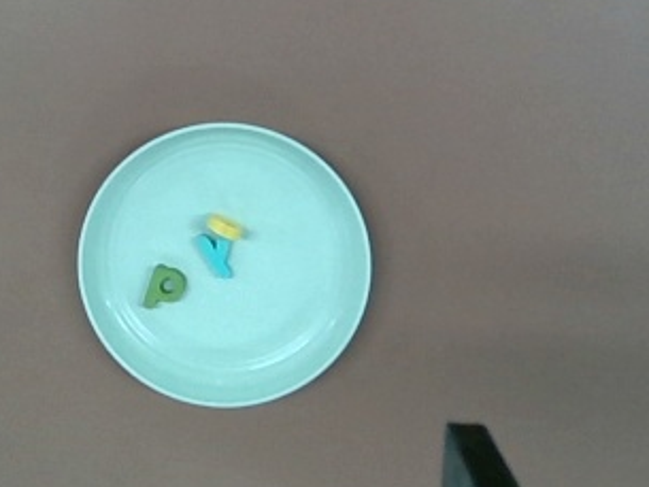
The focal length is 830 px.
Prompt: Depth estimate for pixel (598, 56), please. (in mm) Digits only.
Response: 561

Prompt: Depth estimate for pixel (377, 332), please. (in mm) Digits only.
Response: 601

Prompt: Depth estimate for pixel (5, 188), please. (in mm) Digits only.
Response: 562

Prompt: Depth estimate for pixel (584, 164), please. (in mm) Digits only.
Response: 579

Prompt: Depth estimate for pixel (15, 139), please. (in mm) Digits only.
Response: 553

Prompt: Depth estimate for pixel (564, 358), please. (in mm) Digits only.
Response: 613

